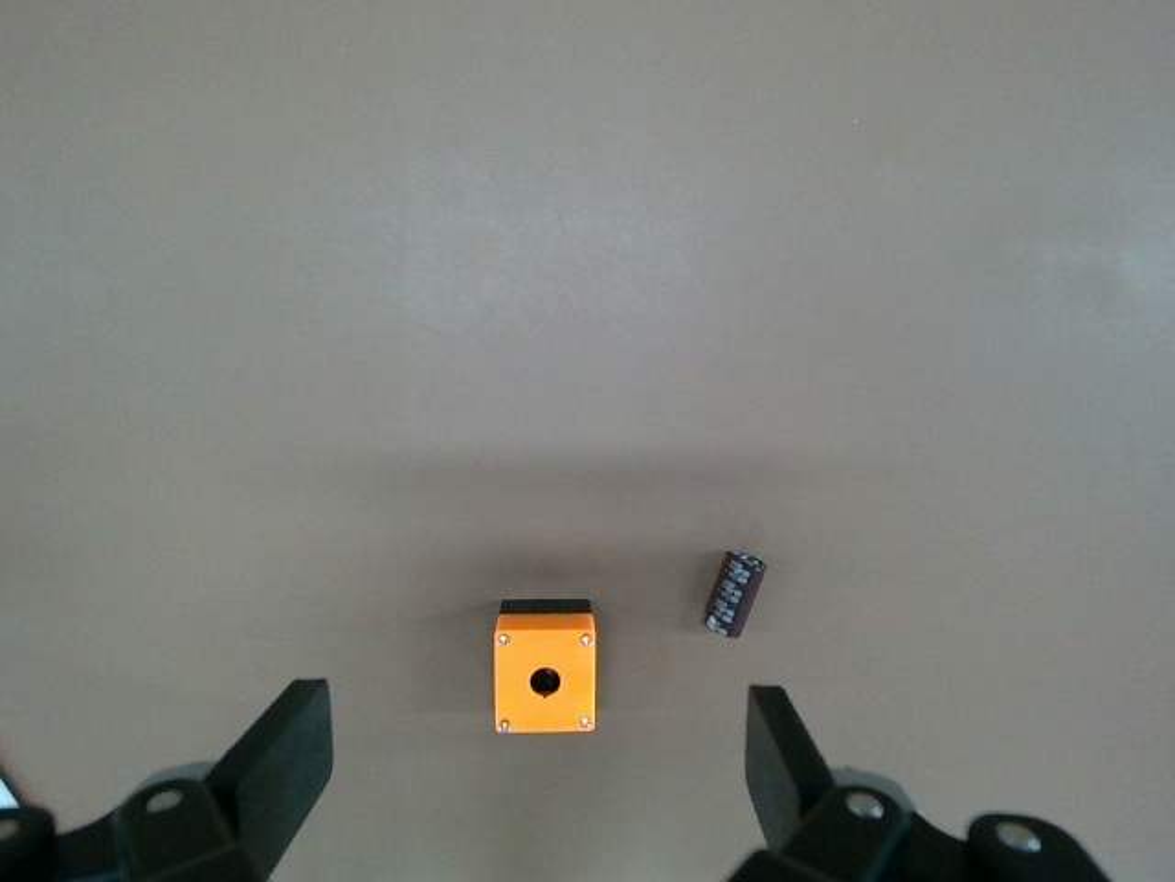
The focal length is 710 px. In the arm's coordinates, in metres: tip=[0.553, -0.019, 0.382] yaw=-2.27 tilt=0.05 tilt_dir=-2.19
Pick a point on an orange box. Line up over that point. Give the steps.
Orange box: at (544, 638)
Going straight down, the gripper lands at: (550, 465)
Error right in the image: about -0.006 m
Error up in the image: about -0.116 m
Image right, in the arm's axes = (cos(yaw), sin(yaw)) = (cos(-2.27), sin(-2.27)) = (-0.644, -0.765)
Image up, in the arm's axes = (-sin(yaw), cos(yaw)) = (0.765, -0.644)
Move = error right * image right + error up * image up = -0.006 * (-0.644, -0.765) + (-0.116) * (0.765, -0.644) = (-0.085, 0.079) m
Goal = tip + move = (0.553, -0.019) + (-0.085, 0.079) = (0.468, 0.060) m
Length of the move = sqrt((-0.085)^2 + 0.079^2) = 0.116 m
Lined up before moving (within 0.02 m)? 0.116 >= 0.02, so no
